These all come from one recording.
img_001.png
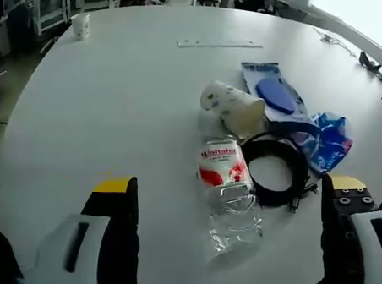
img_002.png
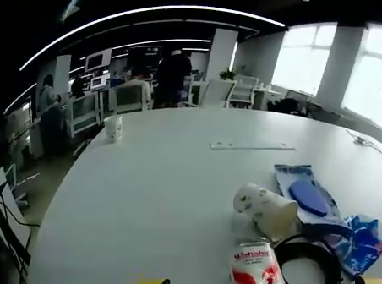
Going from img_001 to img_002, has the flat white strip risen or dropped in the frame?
Dropped.
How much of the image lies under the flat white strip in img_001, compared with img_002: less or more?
More.
